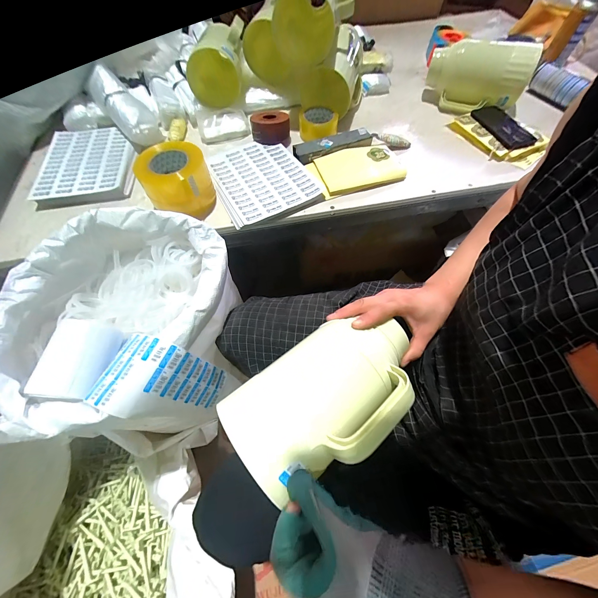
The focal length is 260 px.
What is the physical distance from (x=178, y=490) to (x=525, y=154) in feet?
3.593

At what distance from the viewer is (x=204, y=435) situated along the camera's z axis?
2.023ft

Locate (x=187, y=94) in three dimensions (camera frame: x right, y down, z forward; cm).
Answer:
(-32.9, -60.4, 76.8)

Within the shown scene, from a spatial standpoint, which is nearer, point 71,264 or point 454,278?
point 454,278

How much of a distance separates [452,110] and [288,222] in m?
0.593

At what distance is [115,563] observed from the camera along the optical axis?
2.018 ft

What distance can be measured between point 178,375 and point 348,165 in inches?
24.13

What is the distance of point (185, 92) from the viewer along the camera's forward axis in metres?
0.775

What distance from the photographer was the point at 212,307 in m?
0.426

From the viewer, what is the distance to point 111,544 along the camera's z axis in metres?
0.626

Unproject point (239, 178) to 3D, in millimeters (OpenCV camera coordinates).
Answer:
(-142, -289, 624)

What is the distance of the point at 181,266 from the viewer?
1.585 ft

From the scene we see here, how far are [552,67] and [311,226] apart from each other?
0.868 metres

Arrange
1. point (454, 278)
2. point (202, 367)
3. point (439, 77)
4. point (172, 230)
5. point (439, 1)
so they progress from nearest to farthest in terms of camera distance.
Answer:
point (454, 278)
point (202, 367)
point (172, 230)
point (439, 77)
point (439, 1)

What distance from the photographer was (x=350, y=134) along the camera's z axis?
0.654 meters

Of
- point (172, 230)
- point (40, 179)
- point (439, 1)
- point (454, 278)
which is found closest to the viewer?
point (454, 278)

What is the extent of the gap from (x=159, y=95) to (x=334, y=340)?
2.887ft

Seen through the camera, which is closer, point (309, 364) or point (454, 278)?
point (309, 364)

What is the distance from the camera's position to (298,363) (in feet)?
1.118

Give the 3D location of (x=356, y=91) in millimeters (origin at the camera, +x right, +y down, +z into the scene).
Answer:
(157, -565, 706)

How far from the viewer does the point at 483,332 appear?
0.264 metres

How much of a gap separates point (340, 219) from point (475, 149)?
0.440m

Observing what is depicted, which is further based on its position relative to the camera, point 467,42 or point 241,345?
point 467,42
